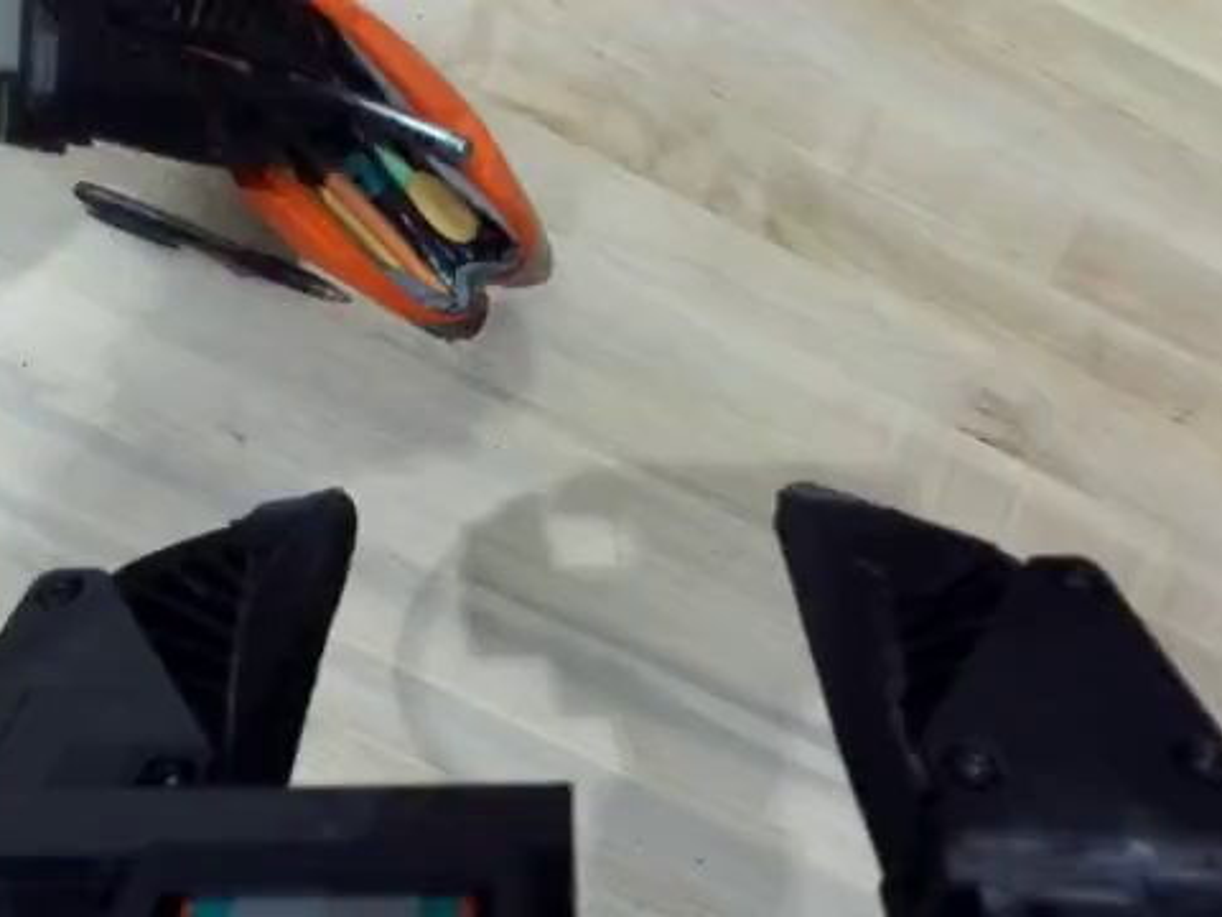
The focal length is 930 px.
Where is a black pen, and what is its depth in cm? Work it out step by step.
Pixel: (115, 207)
Opposite edges: (75, 193), (344, 301)
Span in pixels = √((344 − 75)² + (301 − 193)²) = 290 px
True span ≈ 14.3 cm
Depth = focal length × true span / span in pixels = 930 × 14.3 / 290 = 45.9 cm
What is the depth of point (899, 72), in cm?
48.8
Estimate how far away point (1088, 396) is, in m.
0.49
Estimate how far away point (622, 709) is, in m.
0.48
